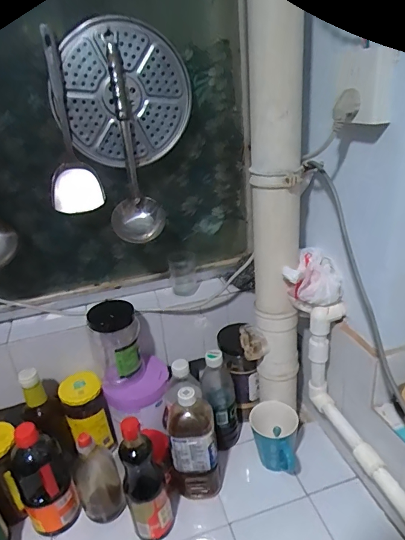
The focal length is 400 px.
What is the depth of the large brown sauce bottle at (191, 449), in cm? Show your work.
Endpoints: (186, 386), (200, 499)
Real span ≈ 20.1 cm
Span in the image = √((200 − 186)² + (499 − 386)²) = 114 px
Distance from the camera = focal length × real span ÷ span in the image = 400 × 20.1 ÷ 114 = 70.5 cm
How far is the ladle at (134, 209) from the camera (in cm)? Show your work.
Endpoints: (111, 32), (119, 237)
Real span ≈ 36.4 cm
Span in the image = √((119 − 111)² + (237 − 32)²) = 205 px
Distance from the camera = focal length × real span ÷ span in the image = 400 × 36.4 ÷ 205 = 71.0 cm
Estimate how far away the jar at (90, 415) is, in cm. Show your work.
Endpoints: (88, 370), (110, 450)
Real span ≈ 16.5 cm
Span in the image = √((110 − 88)² + (450 − 370)²) = 83 px
Distance from the camera = focal length × real span ÷ span in the image = 400 × 16.5 ÷ 83 = 79.5 cm
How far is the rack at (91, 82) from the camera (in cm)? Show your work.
Endpoints: (121, 15), (121, 168)
Real span ≈ 27.8 cm
Span in the image = 168 − 15 = 153 px
Distance from the camera = focal length × real span ÷ span in the image = 400 × 27.8 ÷ 153 = 72.7 cm
